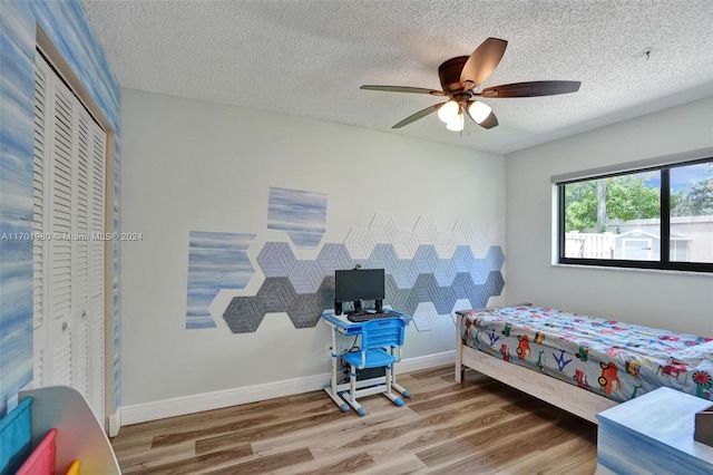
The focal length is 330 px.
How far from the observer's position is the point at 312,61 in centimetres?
209

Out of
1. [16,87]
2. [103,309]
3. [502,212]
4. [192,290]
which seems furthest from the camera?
[502,212]

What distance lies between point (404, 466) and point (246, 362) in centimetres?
147

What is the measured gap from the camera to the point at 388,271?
11.0ft

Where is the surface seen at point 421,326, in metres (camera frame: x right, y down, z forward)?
(0.70, 0.95, 3.54)

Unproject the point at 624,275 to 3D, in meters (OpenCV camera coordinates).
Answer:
(2.44, 0.35, 3.00)

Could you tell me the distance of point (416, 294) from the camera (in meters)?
3.51

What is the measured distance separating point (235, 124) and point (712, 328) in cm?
402

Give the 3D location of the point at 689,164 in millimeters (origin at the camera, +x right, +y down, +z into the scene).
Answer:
(2708, -594, 2689)

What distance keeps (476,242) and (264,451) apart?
2989 millimetres

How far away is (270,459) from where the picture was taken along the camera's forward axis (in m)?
2.03

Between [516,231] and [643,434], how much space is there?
10.00ft

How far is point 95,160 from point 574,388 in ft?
11.3

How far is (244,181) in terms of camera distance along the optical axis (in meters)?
2.76

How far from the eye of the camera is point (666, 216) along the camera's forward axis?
2.83 m

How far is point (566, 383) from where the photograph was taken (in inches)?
92.2

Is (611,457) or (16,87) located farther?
(611,457)

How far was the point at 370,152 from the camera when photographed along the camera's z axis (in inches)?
130

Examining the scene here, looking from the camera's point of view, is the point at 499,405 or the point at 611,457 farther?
the point at 499,405

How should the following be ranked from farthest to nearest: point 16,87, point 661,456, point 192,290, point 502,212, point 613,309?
point 502,212 > point 613,309 > point 192,290 > point 661,456 > point 16,87

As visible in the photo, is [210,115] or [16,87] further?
[210,115]

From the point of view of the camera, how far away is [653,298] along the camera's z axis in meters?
2.80

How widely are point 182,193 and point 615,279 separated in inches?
152
